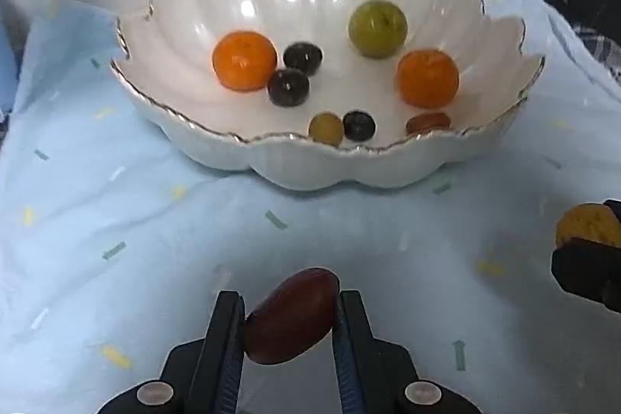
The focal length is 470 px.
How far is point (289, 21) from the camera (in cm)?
39.9
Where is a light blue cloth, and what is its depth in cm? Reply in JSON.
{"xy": [109, 216], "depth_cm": 25.8}
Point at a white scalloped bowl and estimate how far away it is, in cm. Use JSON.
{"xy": [486, 24], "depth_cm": 32.7}
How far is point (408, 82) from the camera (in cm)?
31.5
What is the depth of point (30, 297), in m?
0.214
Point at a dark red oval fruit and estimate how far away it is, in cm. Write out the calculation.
Position in the image: (292, 316)
Edges: (271, 292), (315, 345)
Size in the image = √((315 - 271)² + (345 - 292)²) = 69 px
Real size ≈ 1.8 cm
Distance from the camera = focal length × real size / size in the image = 470 × 1.8 / 69 = 12.3 cm
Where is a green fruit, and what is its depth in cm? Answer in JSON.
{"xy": [378, 29], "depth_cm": 35.2}
